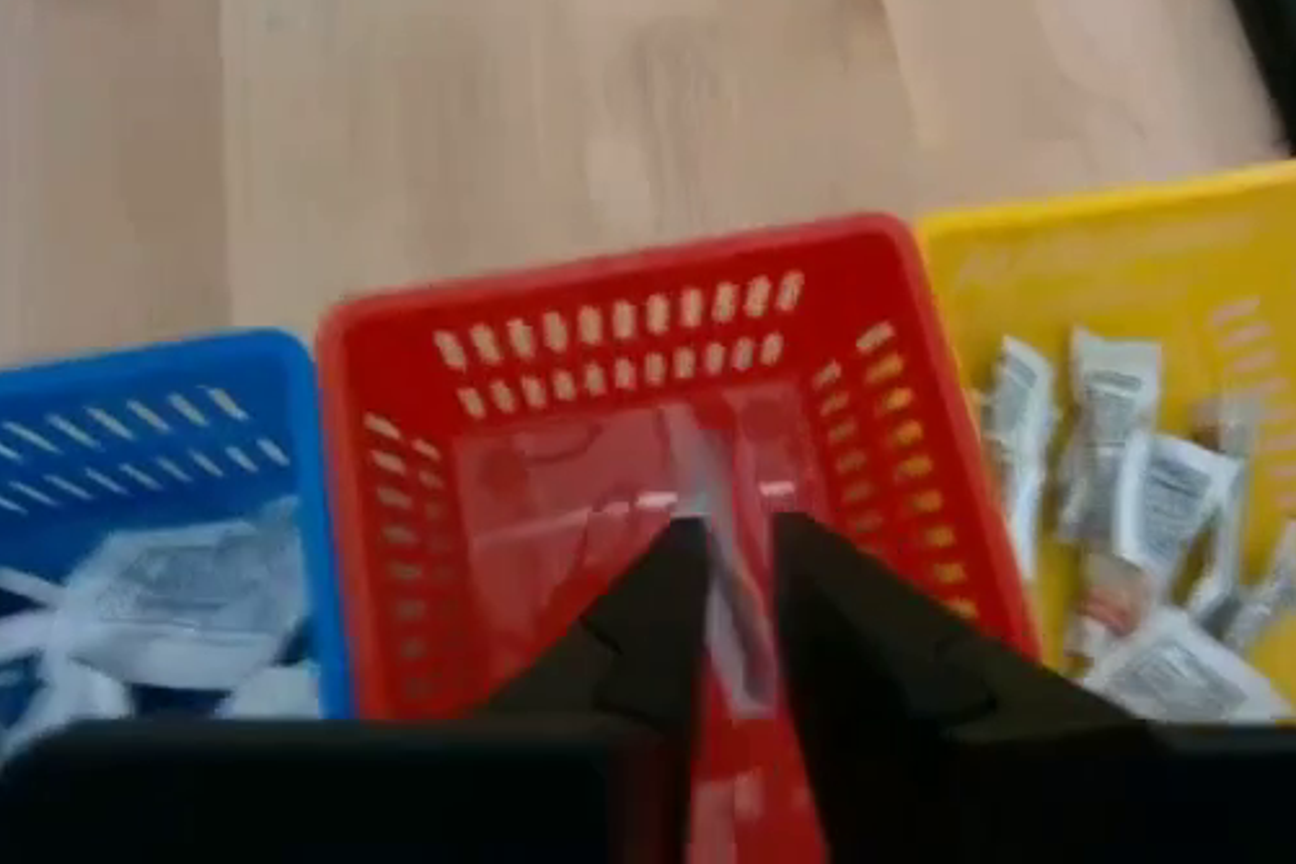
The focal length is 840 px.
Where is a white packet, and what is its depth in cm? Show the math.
Location: (179, 614)
Edges: (167, 530), (196, 690)
Size in pixels = √((196 − 167)² + (690 − 530)²) = 163 px
True size ≈ 3.4 cm
Depth = focal length × true size ÷ size in pixels = 840 × 3.4 ÷ 163 = 17.5 cm
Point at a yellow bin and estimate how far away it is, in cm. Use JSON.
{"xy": [1266, 267], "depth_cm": 19.7}
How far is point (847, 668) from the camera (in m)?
0.07
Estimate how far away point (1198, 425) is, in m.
0.21
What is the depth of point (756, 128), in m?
0.23
